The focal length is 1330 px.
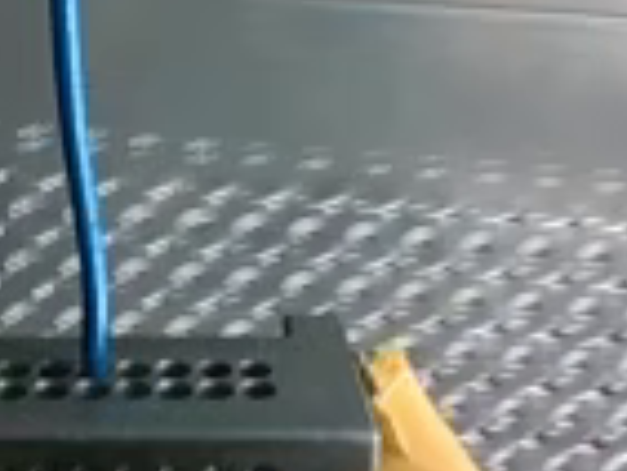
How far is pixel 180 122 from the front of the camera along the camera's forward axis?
463 millimetres

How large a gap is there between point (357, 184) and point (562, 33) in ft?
0.275

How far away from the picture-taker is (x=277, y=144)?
46.8 cm

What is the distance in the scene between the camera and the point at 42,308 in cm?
47.8

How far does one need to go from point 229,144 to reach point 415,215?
0.070 meters

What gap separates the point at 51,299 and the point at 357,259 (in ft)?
0.364

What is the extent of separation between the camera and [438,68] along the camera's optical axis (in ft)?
1.524

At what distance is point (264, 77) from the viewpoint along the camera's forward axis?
1.514ft

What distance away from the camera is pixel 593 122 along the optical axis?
47.3 cm

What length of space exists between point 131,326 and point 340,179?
92 millimetres

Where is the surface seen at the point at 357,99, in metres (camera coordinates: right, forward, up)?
(0.015, 0.466, 0.047)

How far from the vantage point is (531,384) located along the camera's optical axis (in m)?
0.497

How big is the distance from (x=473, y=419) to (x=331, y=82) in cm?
13.4

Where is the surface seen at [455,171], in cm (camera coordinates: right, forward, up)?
(4.8, 47.4, 2.2)

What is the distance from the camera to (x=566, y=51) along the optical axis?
46.6 cm

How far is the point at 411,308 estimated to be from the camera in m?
0.486

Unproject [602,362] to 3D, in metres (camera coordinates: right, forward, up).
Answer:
(0.101, 0.496, -0.045)
